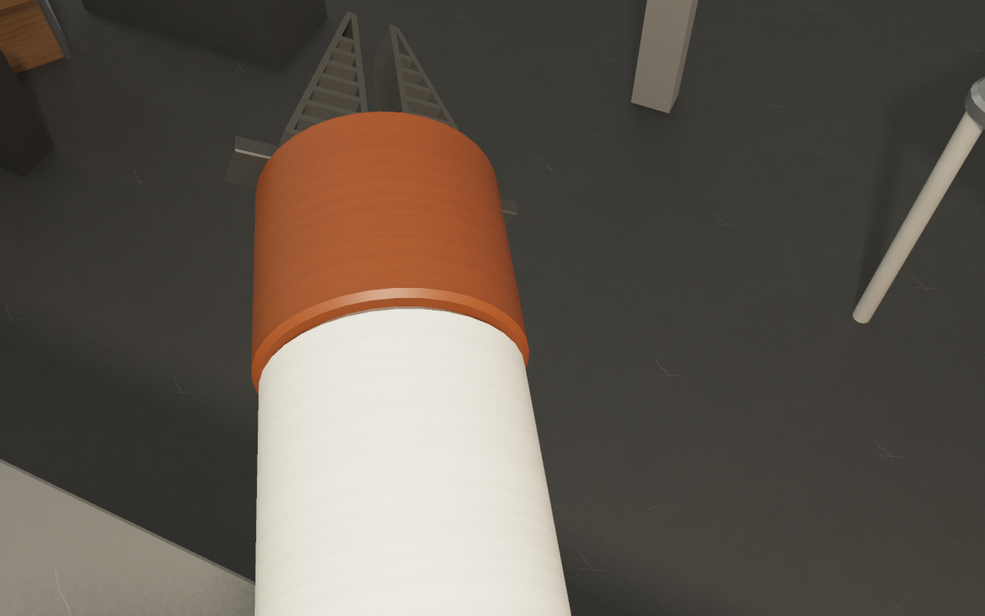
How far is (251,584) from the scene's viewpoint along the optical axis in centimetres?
47.4

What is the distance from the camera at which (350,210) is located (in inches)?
8.51

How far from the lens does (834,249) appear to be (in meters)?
1.523

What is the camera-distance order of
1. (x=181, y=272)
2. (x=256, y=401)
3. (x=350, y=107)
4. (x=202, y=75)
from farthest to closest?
(x=202, y=75)
(x=181, y=272)
(x=256, y=401)
(x=350, y=107)

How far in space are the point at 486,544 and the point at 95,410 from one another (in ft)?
4.334

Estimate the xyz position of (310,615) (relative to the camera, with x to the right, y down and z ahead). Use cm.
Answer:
(-3.4, 5.8, 16.6)

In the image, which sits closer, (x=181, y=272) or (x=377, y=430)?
(x=377, y=430)

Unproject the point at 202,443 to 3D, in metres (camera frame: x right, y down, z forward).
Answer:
(-0.428, 0.200, 1.312)

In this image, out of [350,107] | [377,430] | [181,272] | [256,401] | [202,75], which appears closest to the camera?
[377,430]

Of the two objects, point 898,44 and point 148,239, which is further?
point 898,44

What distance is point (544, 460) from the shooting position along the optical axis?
1.294 metres

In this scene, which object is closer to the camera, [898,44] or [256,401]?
[256,401]

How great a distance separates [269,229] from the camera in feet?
0.752

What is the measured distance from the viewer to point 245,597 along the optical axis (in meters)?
0.470

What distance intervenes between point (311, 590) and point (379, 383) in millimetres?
44

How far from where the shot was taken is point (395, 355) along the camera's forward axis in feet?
0.636

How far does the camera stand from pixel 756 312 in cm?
144.6

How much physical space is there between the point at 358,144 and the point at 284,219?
27 mm

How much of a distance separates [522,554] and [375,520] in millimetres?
31

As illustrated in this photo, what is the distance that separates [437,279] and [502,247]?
0.033 m

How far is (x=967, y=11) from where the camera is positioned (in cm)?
190.4

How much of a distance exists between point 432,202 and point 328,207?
1.02 inches

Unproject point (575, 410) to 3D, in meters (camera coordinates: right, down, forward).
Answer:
(0.125, 0.154, 1.342)
